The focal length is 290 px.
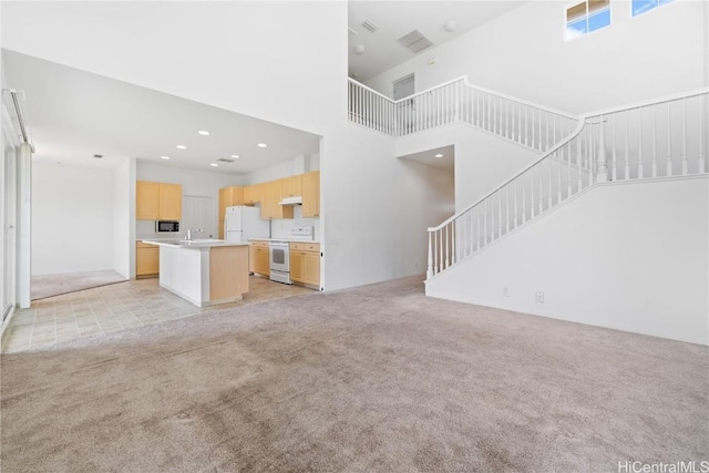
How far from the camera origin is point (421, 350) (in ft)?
8.97

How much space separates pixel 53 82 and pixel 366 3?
18.1 feet

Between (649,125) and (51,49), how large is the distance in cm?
770

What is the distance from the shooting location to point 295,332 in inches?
126

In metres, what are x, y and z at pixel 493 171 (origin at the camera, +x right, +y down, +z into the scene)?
(2.50, -1.17, 5.23)

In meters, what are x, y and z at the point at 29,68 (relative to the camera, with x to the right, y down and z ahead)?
(-3.29, -1.70, 2.94)

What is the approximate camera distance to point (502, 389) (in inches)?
80.7

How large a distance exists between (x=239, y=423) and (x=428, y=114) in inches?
258

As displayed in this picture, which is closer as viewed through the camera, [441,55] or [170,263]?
[170,263]

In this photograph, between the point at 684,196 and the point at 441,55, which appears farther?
the point at 441,55

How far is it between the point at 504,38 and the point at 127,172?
8948mm

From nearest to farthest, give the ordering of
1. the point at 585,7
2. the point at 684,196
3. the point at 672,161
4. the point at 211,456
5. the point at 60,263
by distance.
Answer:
the point at 211,456
the point at 684,196
the point at 672,161
the point at 585,7
the point at 60,263

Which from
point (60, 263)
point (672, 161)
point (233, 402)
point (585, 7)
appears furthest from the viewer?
point (60, 263)

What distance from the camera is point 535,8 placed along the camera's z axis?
5.89 meters

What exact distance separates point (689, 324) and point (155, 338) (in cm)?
548

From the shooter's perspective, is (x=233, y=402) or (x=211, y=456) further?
(x=233, y=402)

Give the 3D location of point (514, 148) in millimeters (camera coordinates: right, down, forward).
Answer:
(2754, -1505, 5004)

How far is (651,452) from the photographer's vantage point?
1.46m

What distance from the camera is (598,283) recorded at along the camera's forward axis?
11.3ft

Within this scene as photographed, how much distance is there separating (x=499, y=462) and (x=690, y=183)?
3534 millimetres

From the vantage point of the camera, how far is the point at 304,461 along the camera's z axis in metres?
1.41

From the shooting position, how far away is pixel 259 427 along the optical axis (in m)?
1.65

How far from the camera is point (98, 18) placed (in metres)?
3.04
